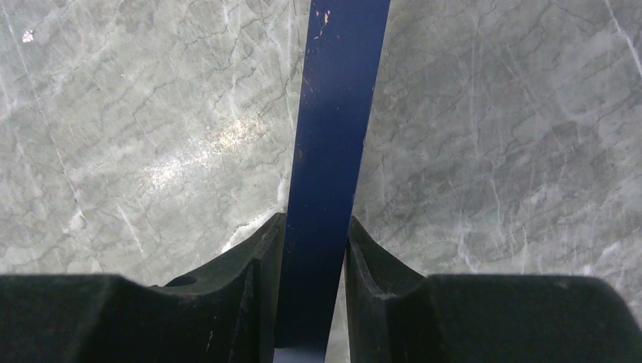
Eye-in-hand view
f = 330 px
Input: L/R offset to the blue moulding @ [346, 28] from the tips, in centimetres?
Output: Right: 1 centimetre
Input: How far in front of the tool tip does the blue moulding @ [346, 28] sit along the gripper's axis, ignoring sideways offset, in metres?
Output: 0.01 metres
